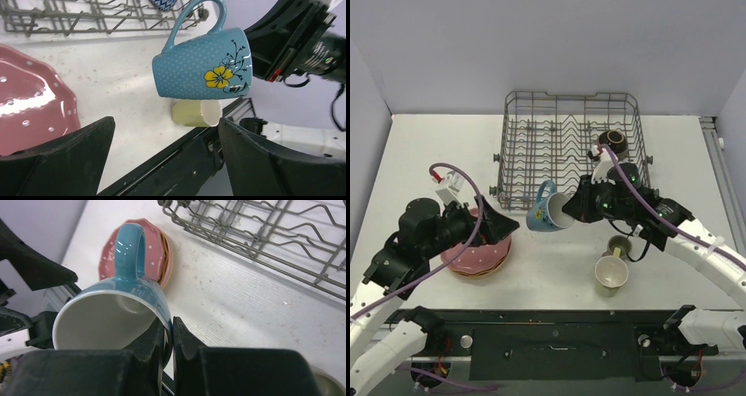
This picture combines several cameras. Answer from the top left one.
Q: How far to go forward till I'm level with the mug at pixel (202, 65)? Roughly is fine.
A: 6 centimeters or so.
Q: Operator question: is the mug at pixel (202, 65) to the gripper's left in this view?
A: No.
